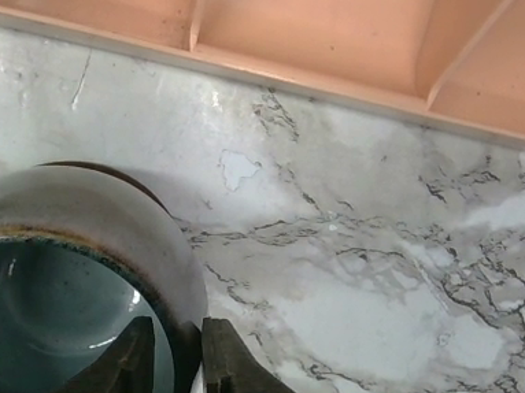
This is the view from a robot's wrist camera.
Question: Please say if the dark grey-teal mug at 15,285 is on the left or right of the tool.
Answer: left

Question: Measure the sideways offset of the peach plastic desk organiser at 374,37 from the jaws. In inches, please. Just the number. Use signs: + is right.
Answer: +2.6

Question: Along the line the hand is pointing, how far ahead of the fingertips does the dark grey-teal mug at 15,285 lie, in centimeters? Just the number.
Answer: 3.9

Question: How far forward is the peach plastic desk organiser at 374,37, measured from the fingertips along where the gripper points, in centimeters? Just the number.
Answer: 9.3

